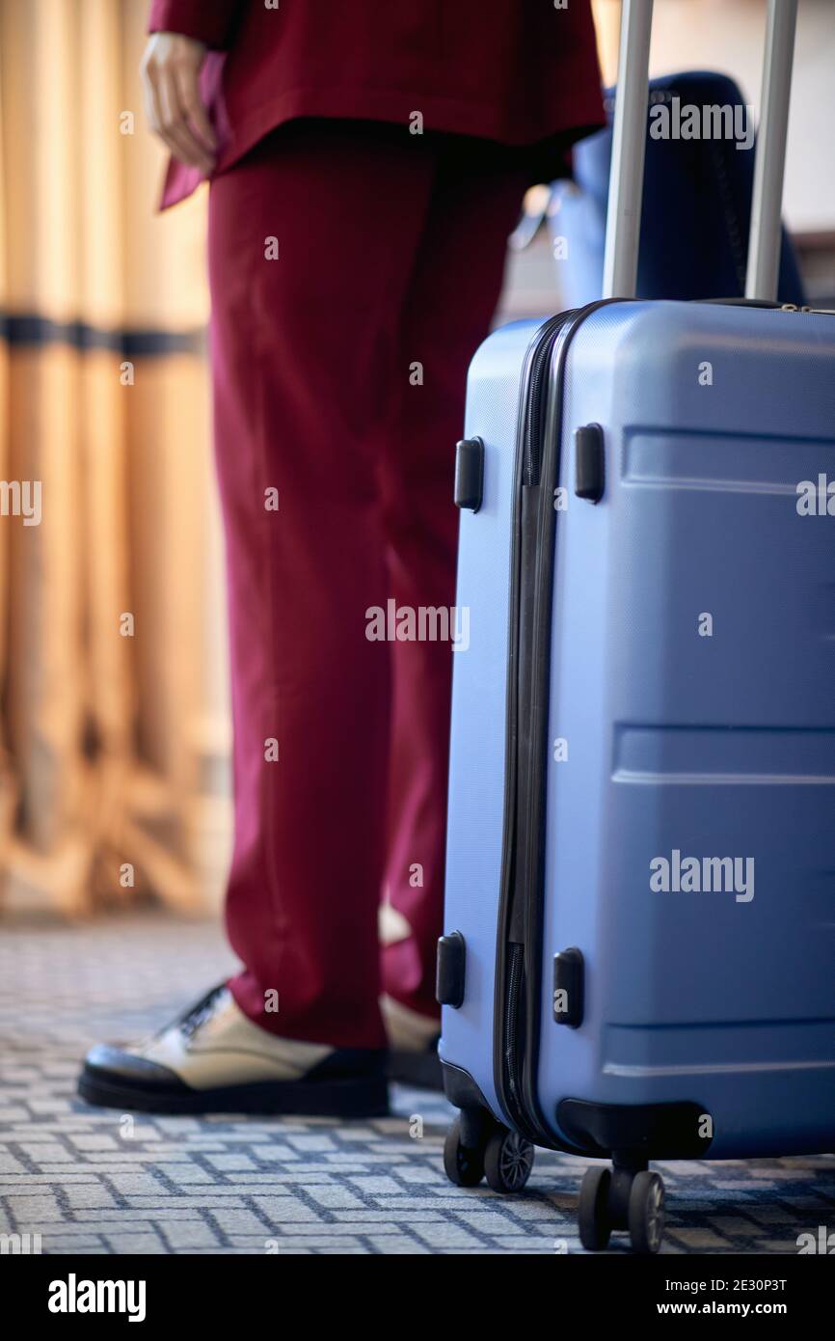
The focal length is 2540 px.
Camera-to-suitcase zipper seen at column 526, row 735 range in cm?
185 cm.

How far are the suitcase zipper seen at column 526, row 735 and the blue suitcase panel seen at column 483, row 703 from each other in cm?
6 cm.

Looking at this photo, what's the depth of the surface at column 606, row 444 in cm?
179 cm.

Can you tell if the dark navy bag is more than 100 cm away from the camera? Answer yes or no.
Yes.

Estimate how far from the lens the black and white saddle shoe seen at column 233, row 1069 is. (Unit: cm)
215 cm.

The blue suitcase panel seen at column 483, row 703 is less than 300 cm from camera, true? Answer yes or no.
Yes.

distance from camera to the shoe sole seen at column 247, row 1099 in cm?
215 cm.

